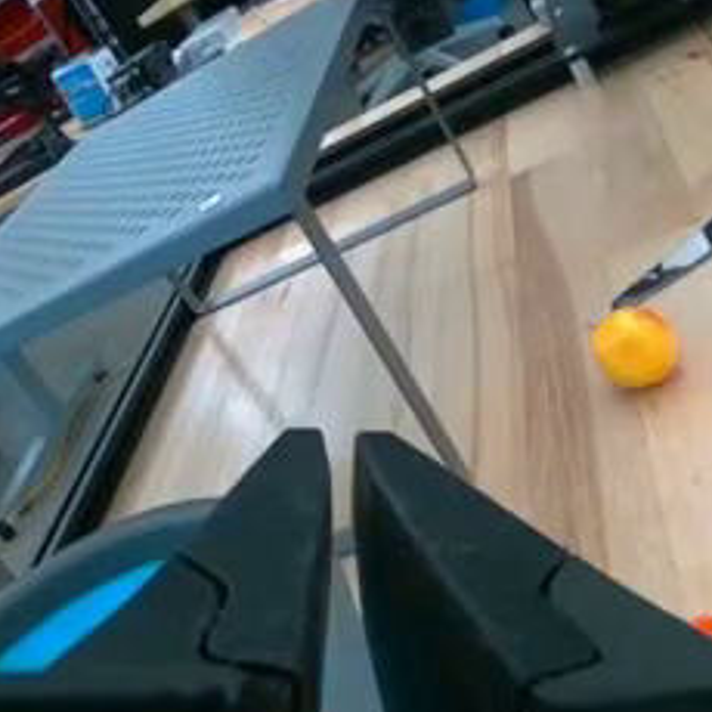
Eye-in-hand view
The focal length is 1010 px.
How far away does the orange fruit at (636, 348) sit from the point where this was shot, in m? 0.379
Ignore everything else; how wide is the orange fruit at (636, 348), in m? 0.030
